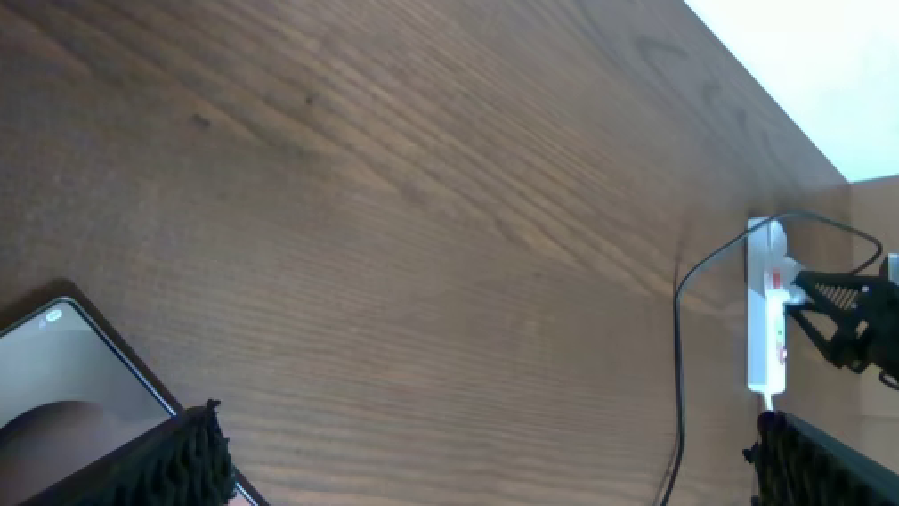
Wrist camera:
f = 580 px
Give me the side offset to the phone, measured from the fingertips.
17.7cm left
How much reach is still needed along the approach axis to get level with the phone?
10.1cm
